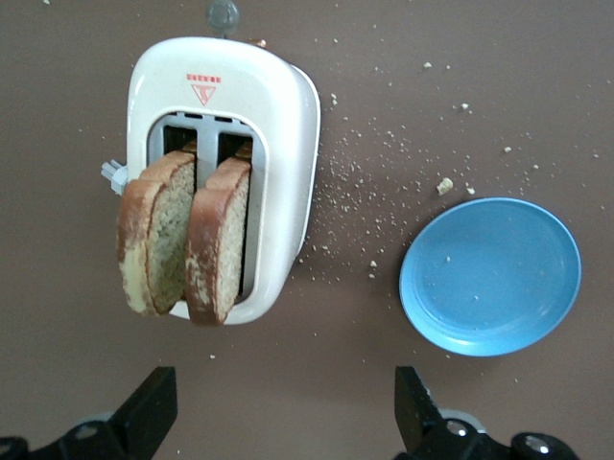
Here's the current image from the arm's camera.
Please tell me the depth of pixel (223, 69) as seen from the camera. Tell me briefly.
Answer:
It's 9.7 inches away.
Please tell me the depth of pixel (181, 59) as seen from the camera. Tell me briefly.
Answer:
It's 9.7 inches away.
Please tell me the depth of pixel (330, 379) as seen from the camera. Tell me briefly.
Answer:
It's 20.2 inches away.
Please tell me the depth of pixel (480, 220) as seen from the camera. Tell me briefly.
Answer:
It's 16.3 inches away.
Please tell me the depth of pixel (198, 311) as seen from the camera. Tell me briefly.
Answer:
It's 9.1 inches away.
